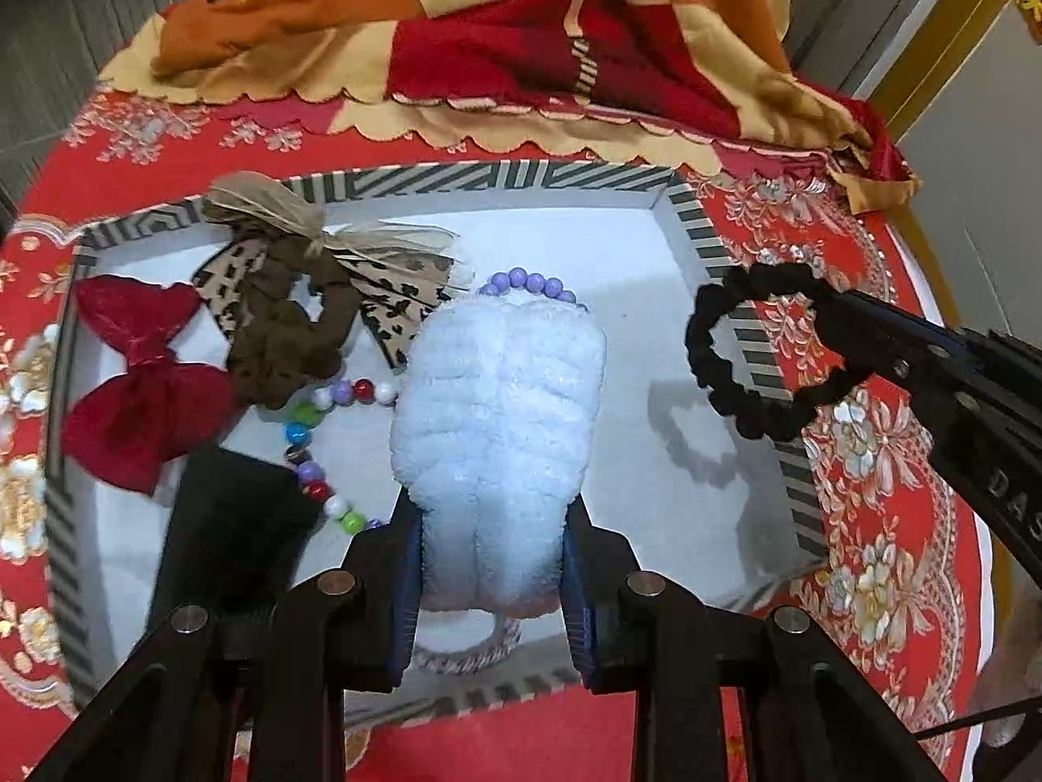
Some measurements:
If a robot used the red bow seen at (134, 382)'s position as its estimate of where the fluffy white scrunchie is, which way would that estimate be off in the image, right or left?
left
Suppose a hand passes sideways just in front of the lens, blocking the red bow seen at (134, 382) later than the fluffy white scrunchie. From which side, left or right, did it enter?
right
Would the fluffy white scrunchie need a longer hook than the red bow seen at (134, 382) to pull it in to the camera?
no
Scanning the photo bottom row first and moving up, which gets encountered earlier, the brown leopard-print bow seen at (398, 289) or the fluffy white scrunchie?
the fluffy white scrunchie
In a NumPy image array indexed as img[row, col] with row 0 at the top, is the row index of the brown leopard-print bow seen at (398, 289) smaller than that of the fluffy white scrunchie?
yes
